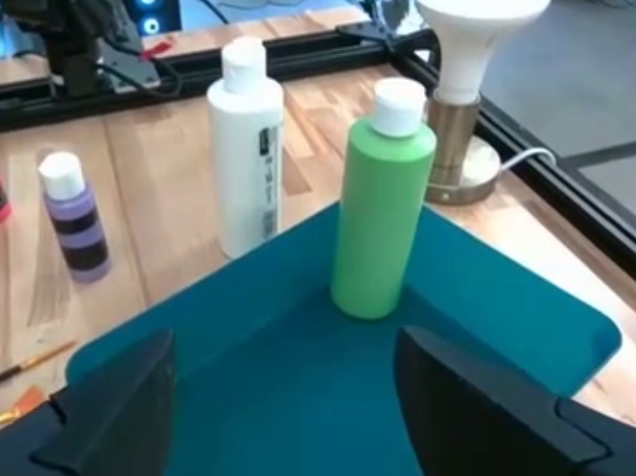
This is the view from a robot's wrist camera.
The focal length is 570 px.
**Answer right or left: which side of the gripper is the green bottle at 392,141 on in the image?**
right

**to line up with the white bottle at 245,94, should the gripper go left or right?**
left

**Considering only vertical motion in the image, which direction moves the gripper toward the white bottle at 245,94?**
up

